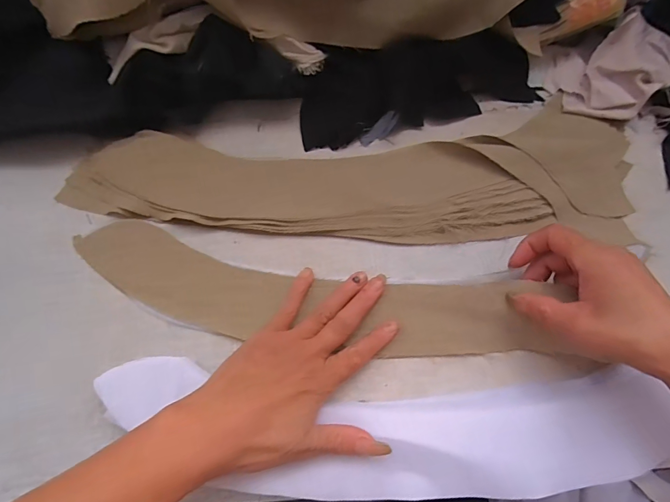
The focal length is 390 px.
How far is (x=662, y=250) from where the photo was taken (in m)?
0.328

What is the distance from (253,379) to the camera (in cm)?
26.2

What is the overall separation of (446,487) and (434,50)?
1.152 feet

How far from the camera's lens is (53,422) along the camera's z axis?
0.299 metres

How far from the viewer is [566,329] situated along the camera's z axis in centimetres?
25.0

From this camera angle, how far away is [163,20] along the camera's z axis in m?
0.326

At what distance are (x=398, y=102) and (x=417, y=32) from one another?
5.8 centimetres

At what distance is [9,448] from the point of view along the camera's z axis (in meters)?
0.297

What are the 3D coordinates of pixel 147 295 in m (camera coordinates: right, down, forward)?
(-0.152, 0.036, 0.323)

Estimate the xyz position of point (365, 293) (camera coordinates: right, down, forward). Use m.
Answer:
(0.025, 0.034, 0.306)

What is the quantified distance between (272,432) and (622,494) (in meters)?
0.702

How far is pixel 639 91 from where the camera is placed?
349 mm

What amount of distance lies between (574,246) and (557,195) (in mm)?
97

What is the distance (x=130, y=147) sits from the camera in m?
0.348

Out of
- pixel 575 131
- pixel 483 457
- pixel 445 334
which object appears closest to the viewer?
pixel 483 457

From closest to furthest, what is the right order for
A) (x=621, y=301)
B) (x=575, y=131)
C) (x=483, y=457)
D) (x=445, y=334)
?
(x=621, y=301) → (x=483, y=457) → (x=445, y=334) → (x=575, y=131)

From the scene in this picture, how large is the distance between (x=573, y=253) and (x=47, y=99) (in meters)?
0.465

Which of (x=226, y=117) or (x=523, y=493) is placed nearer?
(x=523, y=493)

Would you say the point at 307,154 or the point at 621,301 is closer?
the point at 621,301

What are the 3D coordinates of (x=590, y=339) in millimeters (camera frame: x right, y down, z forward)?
(164, 57, 241)

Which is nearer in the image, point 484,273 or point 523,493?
point 523,493

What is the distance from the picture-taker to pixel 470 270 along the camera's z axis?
0.327 meters

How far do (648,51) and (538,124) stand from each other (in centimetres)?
14.5
